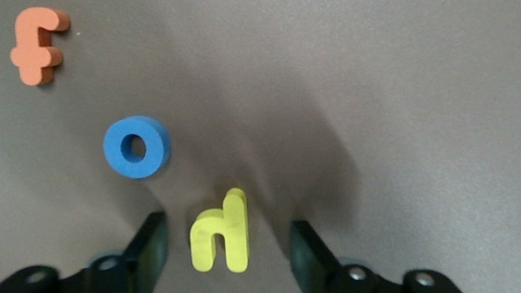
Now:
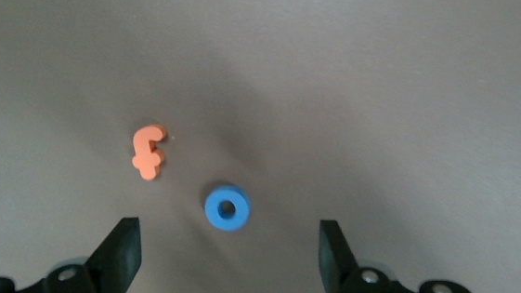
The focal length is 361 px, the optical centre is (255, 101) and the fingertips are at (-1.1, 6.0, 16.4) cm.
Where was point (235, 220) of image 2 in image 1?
[143, 165]
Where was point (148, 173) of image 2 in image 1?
[30, 76]
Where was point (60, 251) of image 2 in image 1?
out of view
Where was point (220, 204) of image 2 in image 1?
[126, 139]
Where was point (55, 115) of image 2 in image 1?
out of view
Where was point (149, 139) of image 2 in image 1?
[38, 26]
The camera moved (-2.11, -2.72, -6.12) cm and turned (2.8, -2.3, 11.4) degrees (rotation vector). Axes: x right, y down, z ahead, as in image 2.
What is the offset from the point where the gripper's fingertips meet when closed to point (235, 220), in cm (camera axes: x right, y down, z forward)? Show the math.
Match in image 1: (143, 165)
Lens distortion: small
With the camera's turn undone = (143, 165) rotated by (-2.8, 2.3, -11.4) degrees = (174, 202)
Shift in x = 174 - 235 = -61 px
Pixels from centre = 174 - 255 = -81 px
Depth = (focal length * move right - pixels from centre * move ahead) / shift = (361 * (-2.11) - (-81) * (-6.12)) / (-61) = (-761.71 - 495.72) / (-61) = -1257.43 / (-61) = 20.6 cm
Right of the camera = (x - centre x) * depth / focal length = (235 - 255) * 20.6 / 361 = -1.1 cm
Down from the camera = (y - centre y) * depth / focal length = (220 - 101) * 20.6 / 361 = 6.8 cm
From the fingertips = (right, down, depth) - fingertips = (-1.1, 6.8, 20.6) - (-1.1, 6.0, 16.4) = (0.0, 0.8, 4.2) cm
Would closing now pinch that exact spot? no
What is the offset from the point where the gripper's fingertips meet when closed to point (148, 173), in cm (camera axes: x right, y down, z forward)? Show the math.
Match in image 1: (30, 76)
Lens distortion: small
With the camera's turn undone = (30, 76) rotated by (-2.8, 2.3, -11.4) degrees = (51, 136)
Shift in x = 51 - 148 = -97 px
Pixels from centre = 51 - 255 = -204 px
Depth = (focal length * move right - pixels from centre * move ahead) / shift = (361 * (-2.11) - (-204) * (-6.12)) / (-97) = (-761.71 - 1248.48) / (-97) = -2010.19 / (-97) = 20.7 cm
Right of the camera = (x - centre x) * depth / focal length = (148 - 255) * 20.7 / 361 = -6.1 cm
Down from the camera = (y - centre y) * depth / focal length = (173 - 101) * 20.7 / 361 = 4.1 cm
From the fingertips = (right, down, depth) - fingertips = (-6.1, 4.1, 20.7) - (-1.1, 6.0, 16.4) = (-5.0, -1.9, 4.3) cm
Would closing now pinch that exact spot? no
